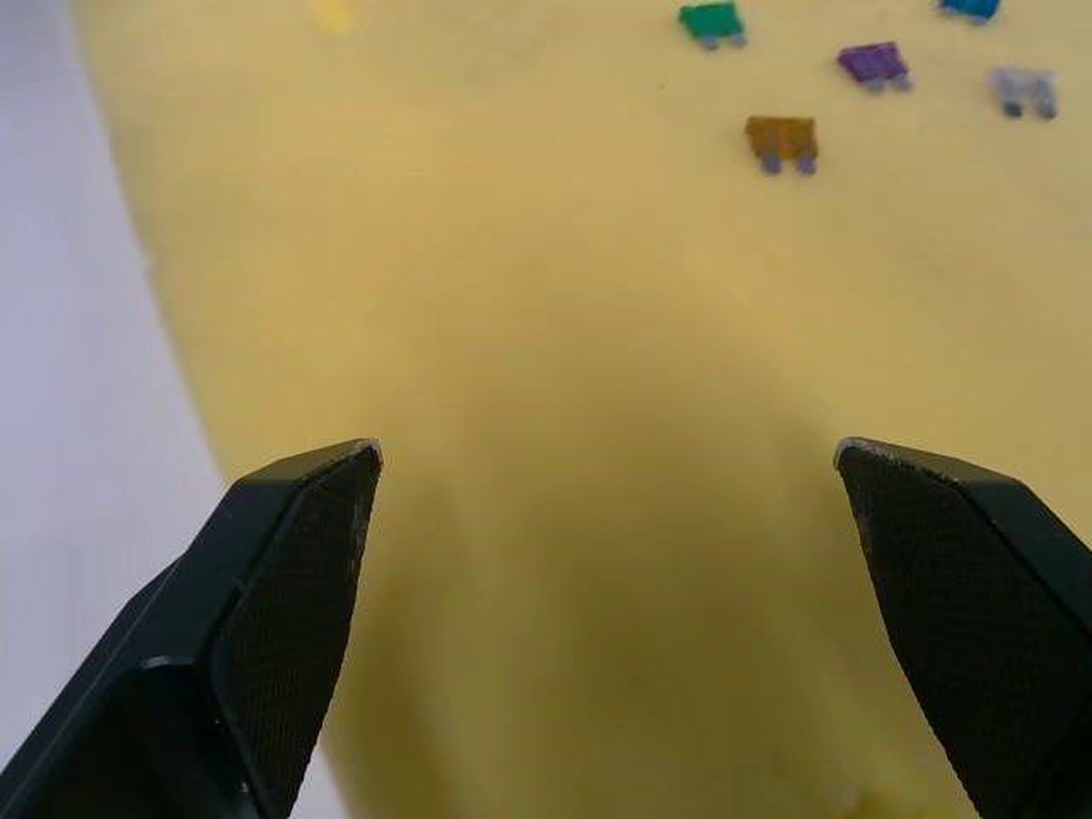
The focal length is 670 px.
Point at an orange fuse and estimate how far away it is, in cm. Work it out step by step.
Position in the image: (784, 139)
Opposite edges: (751, 145), (816, 145)
Span in pixels = 816 - 751 = 65 px
Actual span: about 1.9 cm
Depth = focal length * actual span / span in pixels = 670 * 1.9 / 65 = 19.6 cm
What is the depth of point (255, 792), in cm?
6.3
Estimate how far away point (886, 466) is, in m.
0.089
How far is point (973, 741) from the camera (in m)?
0.070
